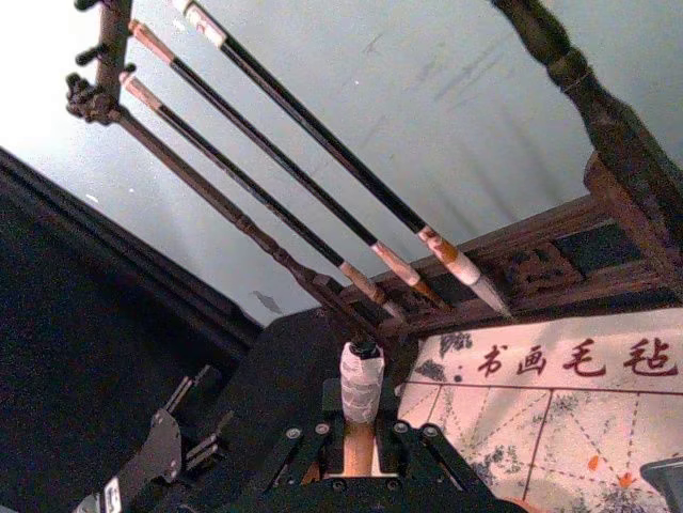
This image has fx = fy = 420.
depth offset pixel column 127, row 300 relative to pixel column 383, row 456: 745 mm.
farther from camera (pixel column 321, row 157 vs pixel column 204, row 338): Pixel column 204, row 338.
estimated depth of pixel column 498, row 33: 256 mm.
